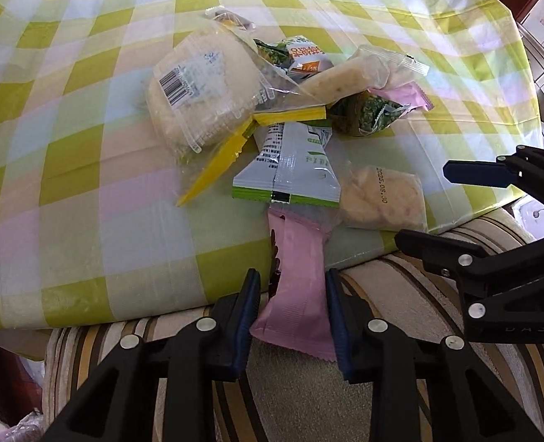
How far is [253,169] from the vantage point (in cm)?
13.1

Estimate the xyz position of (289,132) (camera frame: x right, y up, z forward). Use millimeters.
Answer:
(9, 48, 134)

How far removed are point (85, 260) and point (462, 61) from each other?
1.822ft

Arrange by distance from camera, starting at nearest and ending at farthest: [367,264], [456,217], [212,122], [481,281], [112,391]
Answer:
[112,391] → [481,281] → [212,122] → [367,264] → [456,217]

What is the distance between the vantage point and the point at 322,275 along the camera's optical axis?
109 mm

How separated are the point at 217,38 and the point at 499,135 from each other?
37.1cm

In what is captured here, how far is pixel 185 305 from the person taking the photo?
127mm

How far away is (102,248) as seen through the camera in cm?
12.6

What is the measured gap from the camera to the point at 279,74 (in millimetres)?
127

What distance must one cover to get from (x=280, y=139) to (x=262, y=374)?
113mm

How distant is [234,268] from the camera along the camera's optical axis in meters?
0.14

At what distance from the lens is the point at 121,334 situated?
11.2 cm

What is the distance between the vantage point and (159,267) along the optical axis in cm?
12.9

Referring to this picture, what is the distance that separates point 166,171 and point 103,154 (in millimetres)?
54

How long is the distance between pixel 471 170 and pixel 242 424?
201mm

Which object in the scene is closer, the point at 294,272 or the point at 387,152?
the point at 294,272

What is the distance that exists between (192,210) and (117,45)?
213mm

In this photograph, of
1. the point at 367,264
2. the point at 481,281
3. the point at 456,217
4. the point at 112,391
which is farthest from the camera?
the point at 456,217

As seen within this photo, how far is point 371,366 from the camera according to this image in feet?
0.20

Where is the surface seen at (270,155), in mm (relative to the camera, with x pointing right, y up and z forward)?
(-1, 34, 130)

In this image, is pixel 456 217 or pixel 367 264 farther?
pixel 456 217

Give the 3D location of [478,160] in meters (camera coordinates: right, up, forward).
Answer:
(0.222, 0.065, 0.206)
